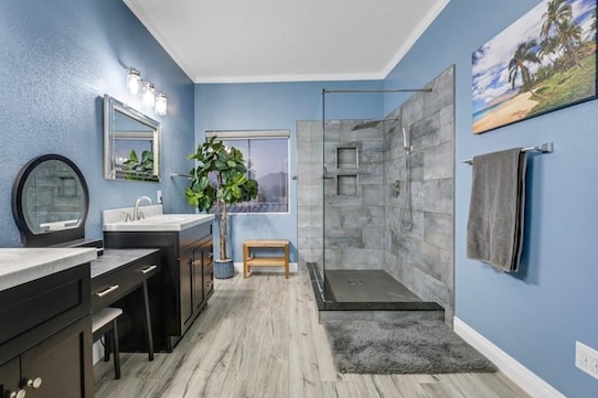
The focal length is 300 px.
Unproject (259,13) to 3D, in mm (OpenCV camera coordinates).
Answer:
(-361, -1679, 2585)

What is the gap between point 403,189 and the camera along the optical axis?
3465mm

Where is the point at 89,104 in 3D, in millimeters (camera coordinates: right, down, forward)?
(-1414, -642, 1873)

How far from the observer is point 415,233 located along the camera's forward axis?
10.4ft

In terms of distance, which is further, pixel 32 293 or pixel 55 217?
pixel 55 217

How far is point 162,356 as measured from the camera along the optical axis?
6.66 ft

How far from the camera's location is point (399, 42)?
129 inches

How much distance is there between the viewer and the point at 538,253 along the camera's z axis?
1677 millimetres

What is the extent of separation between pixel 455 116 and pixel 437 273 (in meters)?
1.34

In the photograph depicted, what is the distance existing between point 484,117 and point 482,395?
1663 mm

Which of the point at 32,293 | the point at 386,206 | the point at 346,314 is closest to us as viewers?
the point at 32,293

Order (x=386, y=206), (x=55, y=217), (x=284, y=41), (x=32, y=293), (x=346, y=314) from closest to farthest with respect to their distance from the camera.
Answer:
(x=32, y=293), (x=55, y=217), (x=346, y=314), (x=284, y=41), (x=386, y=206)

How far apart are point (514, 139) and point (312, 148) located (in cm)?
264

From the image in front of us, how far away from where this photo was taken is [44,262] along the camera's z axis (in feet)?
2.96

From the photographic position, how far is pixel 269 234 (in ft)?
13.9

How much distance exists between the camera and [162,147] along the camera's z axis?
305 cm

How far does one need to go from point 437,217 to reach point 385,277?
4.46 ft

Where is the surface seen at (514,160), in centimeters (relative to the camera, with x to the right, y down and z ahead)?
(118, -22, 171)

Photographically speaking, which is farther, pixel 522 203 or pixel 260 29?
pixel 260 29

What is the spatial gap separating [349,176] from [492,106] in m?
2.31

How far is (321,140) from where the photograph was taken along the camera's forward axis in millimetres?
4167

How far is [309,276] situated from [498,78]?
2.86 metres
